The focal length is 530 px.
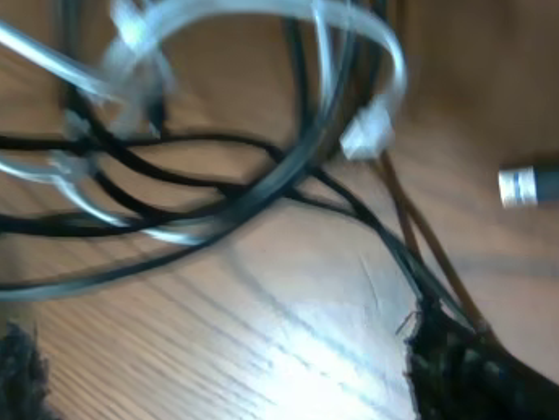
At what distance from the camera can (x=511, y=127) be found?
0.235 metres

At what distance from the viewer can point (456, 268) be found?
24.2cm

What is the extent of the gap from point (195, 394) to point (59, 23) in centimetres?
24.6

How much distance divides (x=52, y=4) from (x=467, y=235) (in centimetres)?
28.8

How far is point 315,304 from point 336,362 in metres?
0.028

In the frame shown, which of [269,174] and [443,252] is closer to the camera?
[443,252]

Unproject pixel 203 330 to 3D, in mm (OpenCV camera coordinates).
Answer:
(-42, 64, 285)

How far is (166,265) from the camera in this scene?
29.3 cm

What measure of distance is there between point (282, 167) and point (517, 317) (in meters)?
0.121

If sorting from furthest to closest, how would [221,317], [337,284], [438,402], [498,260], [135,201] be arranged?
[135,201], [221,317], [337,284], [498,260], [438,402]

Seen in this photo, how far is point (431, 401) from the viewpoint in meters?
0.092

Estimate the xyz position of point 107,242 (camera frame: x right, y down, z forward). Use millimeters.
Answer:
(-103, 20, 307)

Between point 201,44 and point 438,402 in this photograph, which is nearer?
point 438,402

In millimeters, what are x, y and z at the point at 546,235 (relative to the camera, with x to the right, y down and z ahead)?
(108, 10, 230)

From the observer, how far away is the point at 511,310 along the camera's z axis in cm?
23.5

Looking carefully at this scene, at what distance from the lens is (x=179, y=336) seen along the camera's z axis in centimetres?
29.0

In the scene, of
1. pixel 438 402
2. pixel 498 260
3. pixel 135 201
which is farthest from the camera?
pixel 135 201

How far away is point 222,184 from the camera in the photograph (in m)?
0.281

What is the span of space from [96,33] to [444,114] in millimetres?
211

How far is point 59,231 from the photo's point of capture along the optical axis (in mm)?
320

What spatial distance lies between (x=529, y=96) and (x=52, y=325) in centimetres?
28.9

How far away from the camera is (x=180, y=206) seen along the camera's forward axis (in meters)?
0.290

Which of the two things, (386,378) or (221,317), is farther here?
(221,317)
